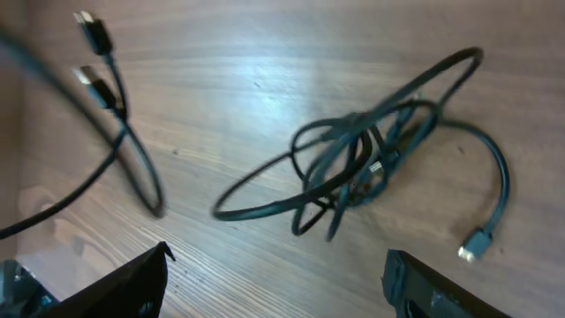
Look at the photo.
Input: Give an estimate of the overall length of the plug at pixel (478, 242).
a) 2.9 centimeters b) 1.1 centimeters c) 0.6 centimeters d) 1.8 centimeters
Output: a
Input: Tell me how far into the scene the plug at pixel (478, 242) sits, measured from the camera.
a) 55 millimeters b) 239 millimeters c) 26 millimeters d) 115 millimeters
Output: b
